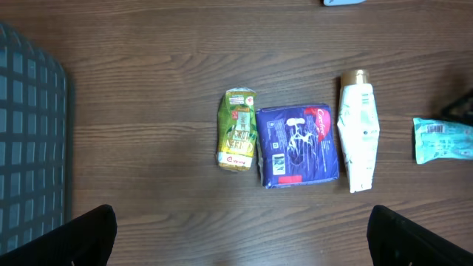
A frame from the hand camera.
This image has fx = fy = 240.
Find the depth of the white tube.
A. 412mm
B. 739mm
C. 1323mm
D. 2369mm
A.
How far apart are the jaw tips and the grey gridded basket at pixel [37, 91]?
A. 354mm
B. 968mm
C. 585mm
A.
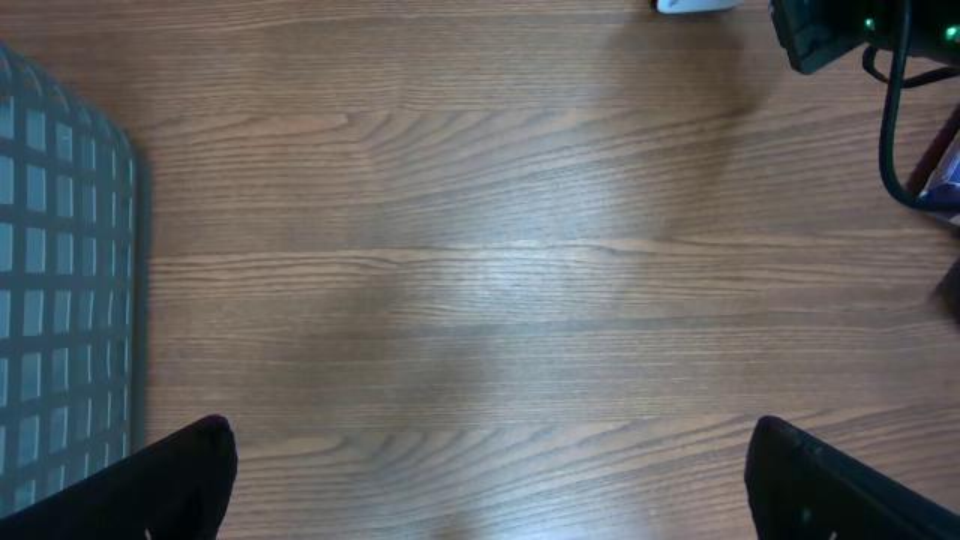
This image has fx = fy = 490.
Find the depth of the grey gridded basket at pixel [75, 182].
A. 38mm
B. 328mm
C. 161mm
D. 79mm
B.
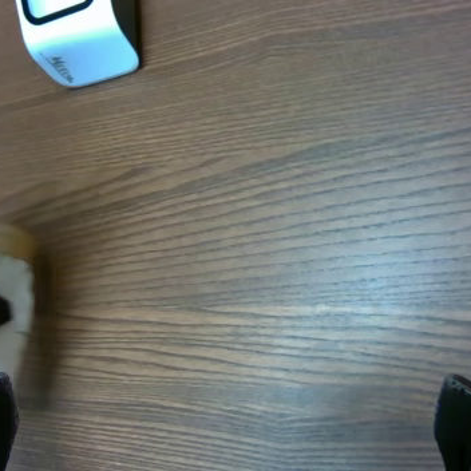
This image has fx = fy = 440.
Find the depth of the white scanner.
A. 688mm
B. 353mm
B.
